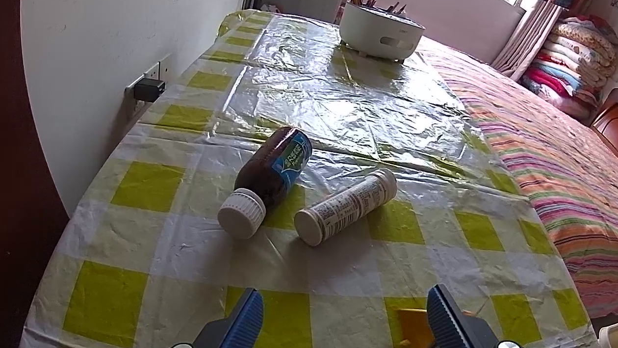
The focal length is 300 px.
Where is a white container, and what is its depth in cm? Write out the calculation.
Position in the image: (319, 221)
Endpoints: (339, 192), (354, 221)
Apparent span = √((354 − 339)² + (221 − 192)²) = 33 px
Real span ≈ 2.6 cm
Depth = focal length × real span / apparent span = 300 × 2.6 / 33 = 23.6 cm
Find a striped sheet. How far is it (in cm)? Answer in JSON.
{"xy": [591, 203], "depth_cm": 52.6}
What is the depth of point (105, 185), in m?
0.199
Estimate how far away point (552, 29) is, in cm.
201.2
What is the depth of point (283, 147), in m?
0.239
